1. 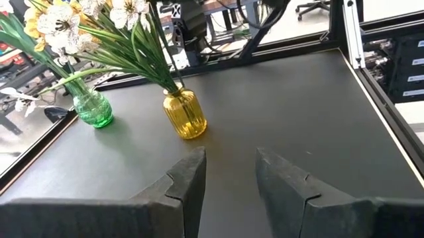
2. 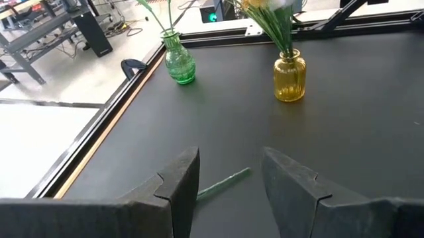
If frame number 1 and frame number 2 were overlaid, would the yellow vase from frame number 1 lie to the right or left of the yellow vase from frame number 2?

Left

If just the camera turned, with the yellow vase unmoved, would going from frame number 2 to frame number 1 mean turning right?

Yes

